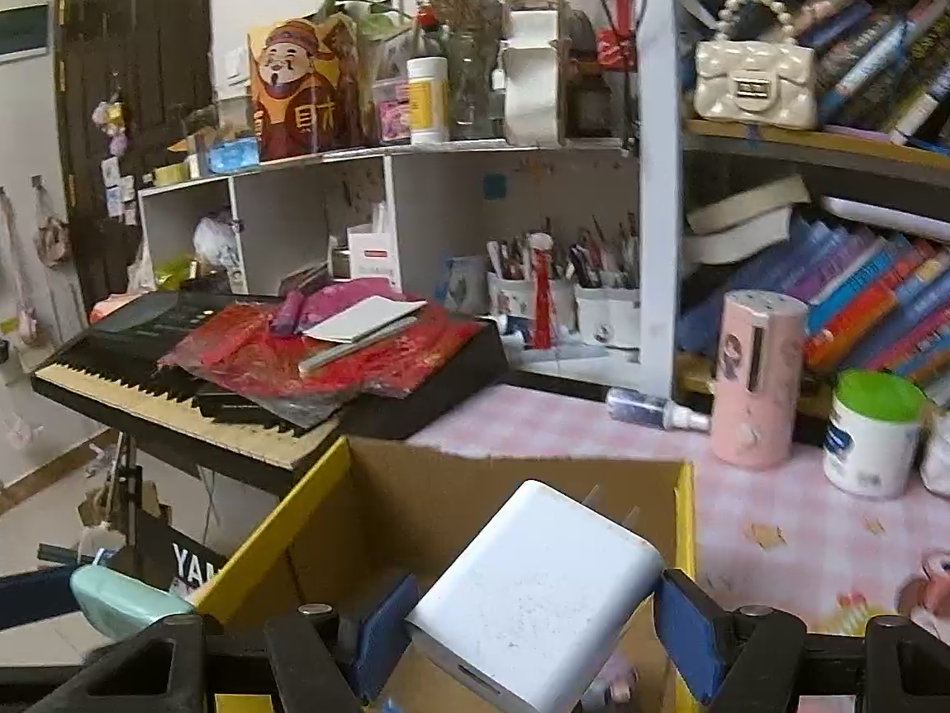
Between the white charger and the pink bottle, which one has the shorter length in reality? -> white charger
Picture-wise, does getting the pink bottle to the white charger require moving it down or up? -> down
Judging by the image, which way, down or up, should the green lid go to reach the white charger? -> down
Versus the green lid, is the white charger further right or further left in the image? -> left
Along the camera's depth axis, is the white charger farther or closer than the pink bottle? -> closer
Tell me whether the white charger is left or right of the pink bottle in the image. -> left
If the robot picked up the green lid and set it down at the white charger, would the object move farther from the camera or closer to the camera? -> closer
